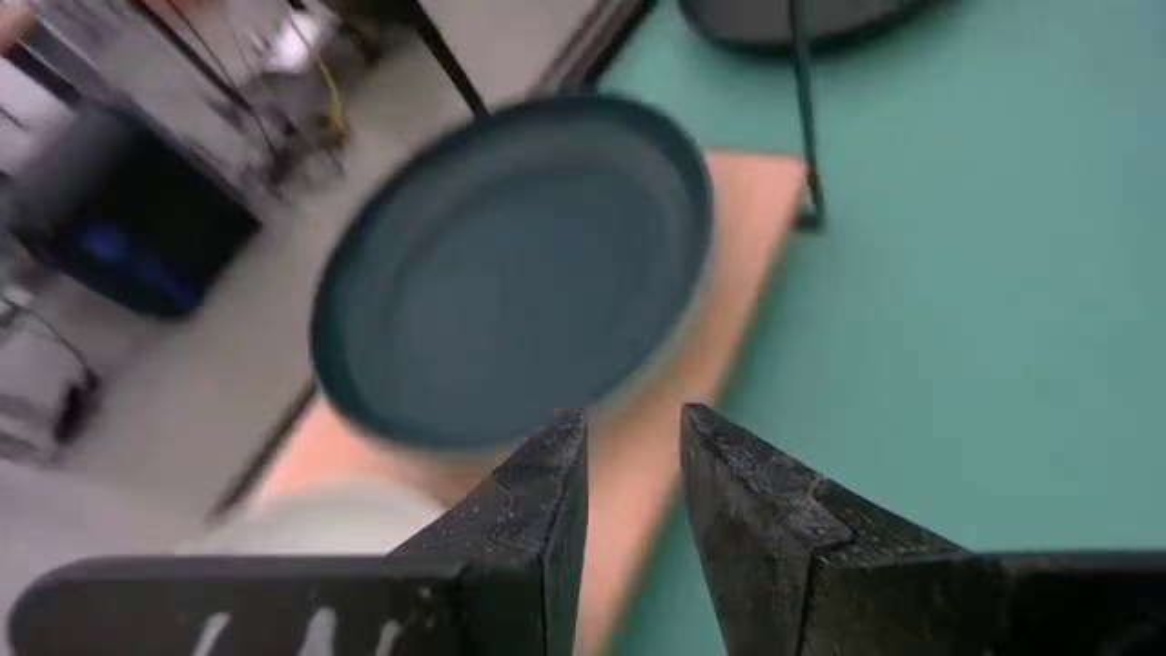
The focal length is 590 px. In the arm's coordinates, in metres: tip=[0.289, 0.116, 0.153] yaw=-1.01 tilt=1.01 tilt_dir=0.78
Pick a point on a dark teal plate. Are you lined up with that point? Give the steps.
Dark teal plate: pixel (507, 285)
Spot straight below the gripper: (751, 606)
Offset right in the image: about -0.087 m
Offset up in the image: about 0.140 m
Image right, in the arm's axes = (cos(yaw), sin(yaw)) = (cos(-1.01), sin(-1.01)) = (0.532, -0.847)
Image up, in the arm's axes = (-sin(yaw), cos(yaw)) = (0.847, 0.532)
Move = offset right * image right + offset up * image up = -0.087 * (0.532, -0.847) + 0.140 * (0.847, 0.532) = (0.072, 0.148) m
Goal = tip + move = (0.289, 0.116) + (0.072, 0.148) = (0.361, 0.264) m
Distance to move = sqrt(0.072^2 + 0.148^2) = 0.165 m
Lined up (within 0.02 m)? 0.165 >= 0.02, so no
